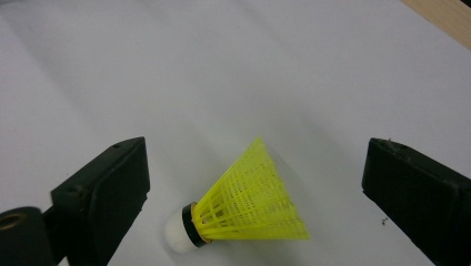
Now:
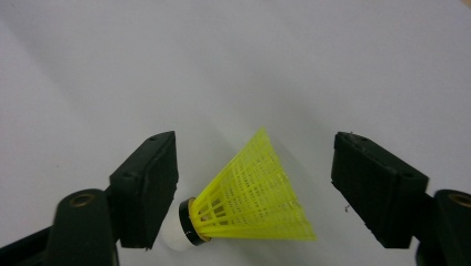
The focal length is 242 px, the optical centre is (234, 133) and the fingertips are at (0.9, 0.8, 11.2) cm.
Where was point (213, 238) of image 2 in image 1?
[214, 240]
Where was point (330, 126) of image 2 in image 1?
[327, 138]
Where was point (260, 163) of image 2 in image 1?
[257, 169]
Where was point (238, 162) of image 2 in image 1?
[237, 167]
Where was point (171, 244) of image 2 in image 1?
[174, 246]
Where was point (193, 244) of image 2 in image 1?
[196, 245]
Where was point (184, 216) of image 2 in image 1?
[187, 219]
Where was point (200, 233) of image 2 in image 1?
[202, 235]
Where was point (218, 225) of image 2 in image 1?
[218, 227]
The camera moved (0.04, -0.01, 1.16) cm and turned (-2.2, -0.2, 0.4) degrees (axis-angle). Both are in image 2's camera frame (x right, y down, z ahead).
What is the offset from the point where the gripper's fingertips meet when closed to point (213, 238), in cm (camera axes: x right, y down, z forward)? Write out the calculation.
Match in image 1: (214, 240)
Lens distortion: small
With the camera's turn undone = (214, 240) rotated by (2.2, 0.2, -0.4) degrees = (216, 229)
Shift in y = 229 - 238 = -9 px, too small to triangulate
Depth ≈ 15.2 cm
Right of the camera = (x - centre x) · depth / focal length = (213 - 234) · 15.2 / 242 = -1.3 cm
Down from the camera = (y - centre y) · depth / focal length = (238 - 133) · 15.2 / 242 = 6.6 cm
From the fingertips = (right, down, depth) - fingertips = (-1.3, 6.6, 15.2) - (0.9, 0.8, 11.2) = (-2.2, 5.8, 4.0) cm
Would the fingertips close on that exact spot? no
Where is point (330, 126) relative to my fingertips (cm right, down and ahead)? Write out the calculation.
Match in image 1: (327, 138)
Lens distortion: small
With the camera's turn undone = (327, 138) rotated by (2.2, 0.2, -0.4) degrees = (328, 128)
Shift in x = 328 - 330 = -2 px, too small to triangulate
Depth ≈ 17.7 cm
Right of the camera = (x - centre x) · depth / focal length = (330 - 234) · 17.7 / 242 = 7.0 cm
Down from the camera = (y - centre y) · depth / focal length = (126 - 133) · 17.7 / 242 = -0.5 cm
From the fingertips = (right, down, depth) - fingertips = (7.0, -0.5, 17.7) - (0.9, 0.8, 11.2) = (6.1, -1.3, 6.5) cm
Would the fingertips close on that exact spot? no
